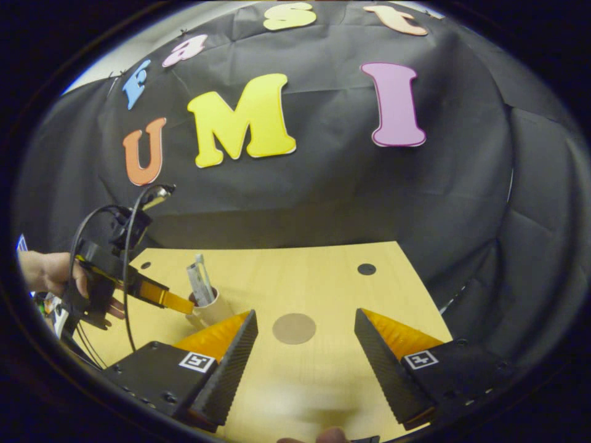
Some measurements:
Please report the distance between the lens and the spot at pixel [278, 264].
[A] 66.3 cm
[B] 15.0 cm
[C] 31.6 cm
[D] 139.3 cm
A

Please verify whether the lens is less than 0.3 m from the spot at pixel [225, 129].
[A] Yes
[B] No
B

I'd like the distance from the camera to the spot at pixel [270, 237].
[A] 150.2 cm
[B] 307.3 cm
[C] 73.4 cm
C

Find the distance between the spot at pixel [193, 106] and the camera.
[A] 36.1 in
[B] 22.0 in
B

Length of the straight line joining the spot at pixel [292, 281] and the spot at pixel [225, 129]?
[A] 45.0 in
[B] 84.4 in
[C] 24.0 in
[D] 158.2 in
C

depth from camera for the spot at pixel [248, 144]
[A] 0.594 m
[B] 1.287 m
A

